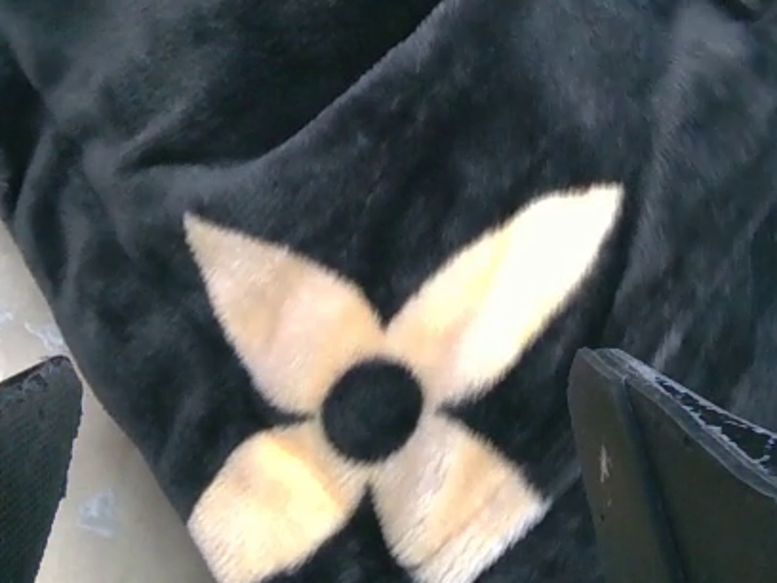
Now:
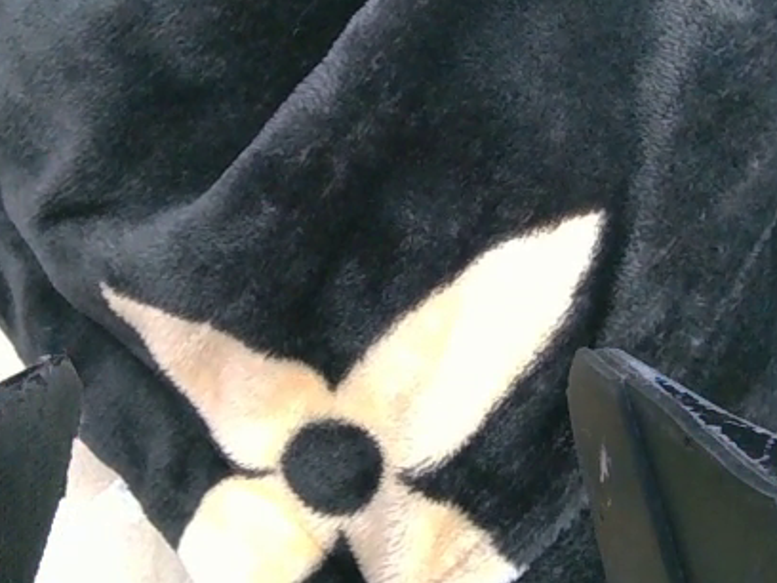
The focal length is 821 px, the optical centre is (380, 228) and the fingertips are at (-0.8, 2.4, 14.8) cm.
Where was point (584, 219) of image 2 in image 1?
[608, 189]
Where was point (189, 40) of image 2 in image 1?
[305, 20]
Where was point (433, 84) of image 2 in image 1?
[496, 66]
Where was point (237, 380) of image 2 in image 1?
[297, 312]
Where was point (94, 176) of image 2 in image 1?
[199, 124]
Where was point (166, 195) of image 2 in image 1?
[260, 146]
